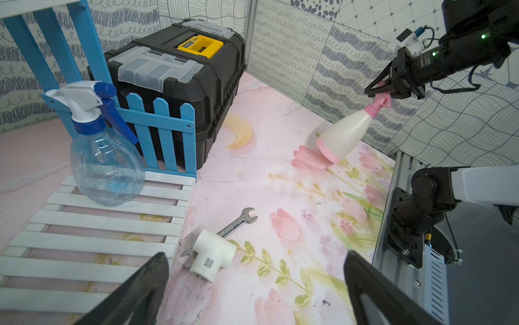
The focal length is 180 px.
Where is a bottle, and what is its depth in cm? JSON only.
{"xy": [107, 166], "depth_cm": 25.6}
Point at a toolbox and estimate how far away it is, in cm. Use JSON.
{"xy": [184, 64], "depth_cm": 32.7}
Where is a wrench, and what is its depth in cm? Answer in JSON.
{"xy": [246, 218], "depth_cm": 35.4}
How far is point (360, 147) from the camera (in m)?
0.61
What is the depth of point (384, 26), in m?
0.54
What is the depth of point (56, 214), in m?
0.28
